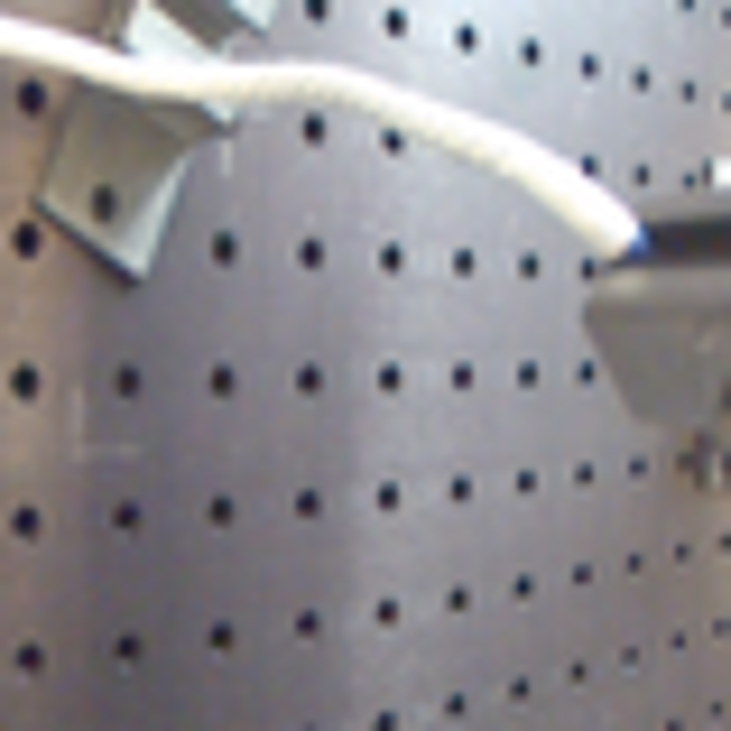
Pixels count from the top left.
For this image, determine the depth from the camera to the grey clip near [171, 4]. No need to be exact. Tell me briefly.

208 mm, roughly.

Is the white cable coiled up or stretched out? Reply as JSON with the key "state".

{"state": "stretched out"}

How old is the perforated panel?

I can't tell the panel's age from a photo.

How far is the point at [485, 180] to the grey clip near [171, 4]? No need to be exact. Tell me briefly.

Approximately 103 mm.

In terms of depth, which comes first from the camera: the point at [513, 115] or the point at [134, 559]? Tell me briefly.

The point at [134, 559], by the look of it.

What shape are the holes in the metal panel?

The holes in the panel are round.

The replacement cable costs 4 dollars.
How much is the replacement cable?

4 dollars

